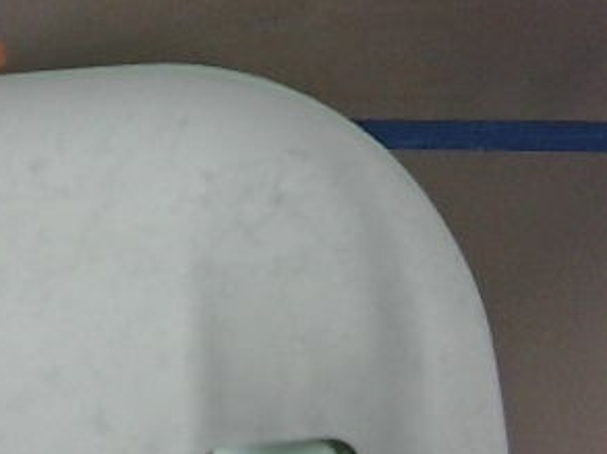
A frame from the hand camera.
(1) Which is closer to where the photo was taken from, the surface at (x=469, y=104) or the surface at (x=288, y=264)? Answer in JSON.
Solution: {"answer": "surface at (x=288, y=264)"}
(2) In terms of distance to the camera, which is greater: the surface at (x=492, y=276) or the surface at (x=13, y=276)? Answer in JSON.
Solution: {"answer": "surface at (x=492, y=276)"}
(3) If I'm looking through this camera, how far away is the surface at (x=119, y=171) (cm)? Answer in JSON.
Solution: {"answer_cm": 14.6}
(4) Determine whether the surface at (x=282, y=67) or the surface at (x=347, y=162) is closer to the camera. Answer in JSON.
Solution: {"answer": "surface at (x=347, y=162)"}
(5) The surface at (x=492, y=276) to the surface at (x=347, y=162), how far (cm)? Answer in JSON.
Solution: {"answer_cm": 19.1}
